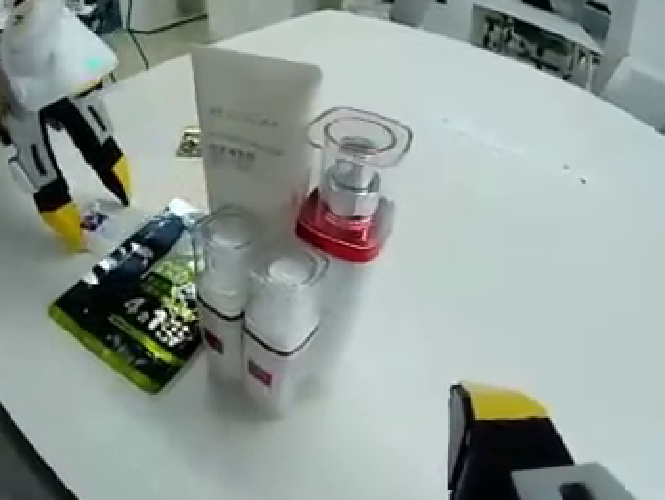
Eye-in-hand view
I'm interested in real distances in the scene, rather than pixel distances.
Q1. How far is pixel 232,232 to pixel 156,347?
A1. 12.9cm

Q2. How far is the pouch at pixel 137,297 to the tall white tube at pixel 253,136?
A2. 17.5cm

Q3. How far is pixel 537,223 to pixel 179,90?
A3. 51.9cm

Q4. How far is pixel 10,110 to pixel 119,238?
A4. 14.6cm

Q5. More than 20cm between the camera and the pouch at pixel 137,297?
A5. yes

Q6. The tall white tube at pixel 253,136 — depth?
A6. 16.1cm

Q7. Is the camera closer to pixel 119,238 than to pixel 10,110?
A7. no

